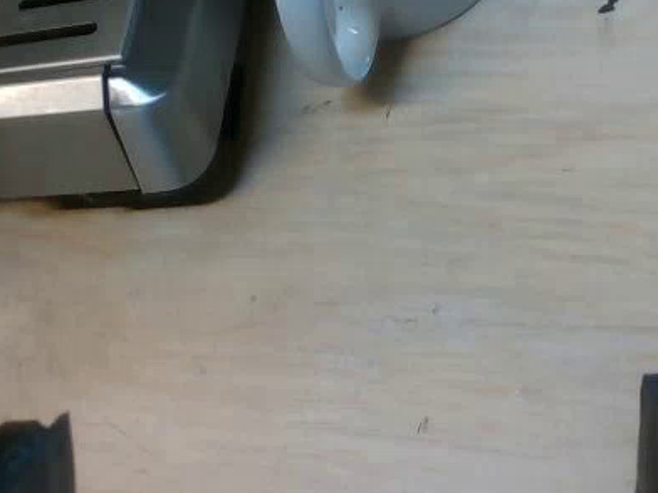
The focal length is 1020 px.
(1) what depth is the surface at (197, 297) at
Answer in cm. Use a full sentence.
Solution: The surface at (197, 297) has a depth from the camera of 34.1 cm.
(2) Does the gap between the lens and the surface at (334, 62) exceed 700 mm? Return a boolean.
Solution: false
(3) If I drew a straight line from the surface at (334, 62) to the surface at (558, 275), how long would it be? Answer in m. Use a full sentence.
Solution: In the real scene, the surface at (334, 62) and the surface at (558, 275) are separated by 0.097 m, point to point.
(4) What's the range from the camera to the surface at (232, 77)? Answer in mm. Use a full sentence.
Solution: The range from the camera to the surface at (232, 77) is 383 mm.
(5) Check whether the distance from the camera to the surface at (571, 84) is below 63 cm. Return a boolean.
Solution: true
